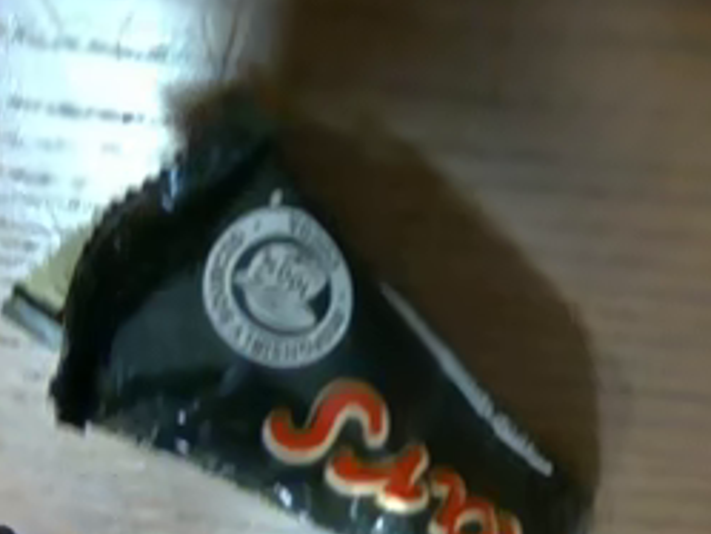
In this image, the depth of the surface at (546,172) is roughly 9.8 cm.
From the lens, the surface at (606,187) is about 9.8 cm away.
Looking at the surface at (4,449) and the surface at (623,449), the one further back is the surface at (4,449).
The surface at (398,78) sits 9.5 cm from the camera.
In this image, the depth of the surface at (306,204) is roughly 9.8 cm.
